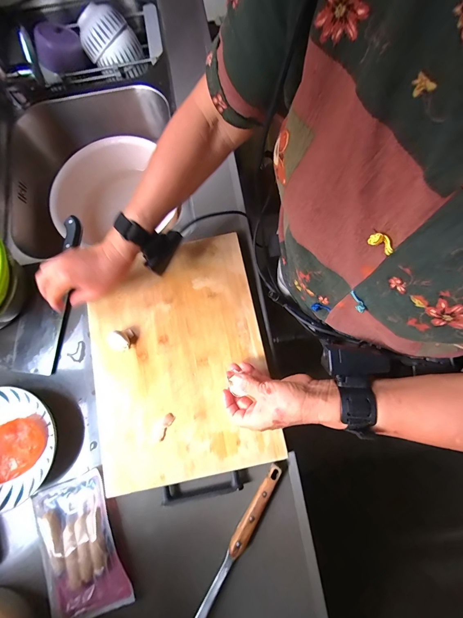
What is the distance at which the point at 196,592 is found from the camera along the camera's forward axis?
0.401 m

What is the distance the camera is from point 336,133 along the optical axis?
193mm

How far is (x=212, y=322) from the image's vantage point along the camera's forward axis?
1.524 ft

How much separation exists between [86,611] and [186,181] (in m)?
0.621

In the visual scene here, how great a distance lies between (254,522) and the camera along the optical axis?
15.94 inches

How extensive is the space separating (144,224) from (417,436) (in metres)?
0.411

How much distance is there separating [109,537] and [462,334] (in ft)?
1.708

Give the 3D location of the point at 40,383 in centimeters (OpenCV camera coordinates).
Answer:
(-32.0, 12.5, 46.4)

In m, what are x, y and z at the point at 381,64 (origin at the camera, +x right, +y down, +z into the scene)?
(0.081, -0.132, 0.150)

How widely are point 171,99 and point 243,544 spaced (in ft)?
2.822

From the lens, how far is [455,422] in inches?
10.52

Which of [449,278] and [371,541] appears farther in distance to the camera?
[371,541]

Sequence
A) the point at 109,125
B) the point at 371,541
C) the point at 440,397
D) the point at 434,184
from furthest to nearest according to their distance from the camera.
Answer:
the point at 109,125
the point at 371,541
the point at 440,397
the point at 434,184

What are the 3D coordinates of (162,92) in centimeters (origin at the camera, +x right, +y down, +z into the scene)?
(-15.3, -48.5, 62.2)

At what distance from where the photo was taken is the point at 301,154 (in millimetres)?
228

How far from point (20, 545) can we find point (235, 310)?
501 millimetres

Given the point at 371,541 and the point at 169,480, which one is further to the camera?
the point at 371,541

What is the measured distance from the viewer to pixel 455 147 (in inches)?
5.44

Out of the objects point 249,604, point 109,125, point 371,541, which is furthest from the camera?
point 109,125

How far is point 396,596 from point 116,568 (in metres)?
0.467

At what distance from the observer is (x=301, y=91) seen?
0.665ft

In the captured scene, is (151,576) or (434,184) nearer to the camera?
(434,184)

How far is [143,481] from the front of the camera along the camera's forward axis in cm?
41.4
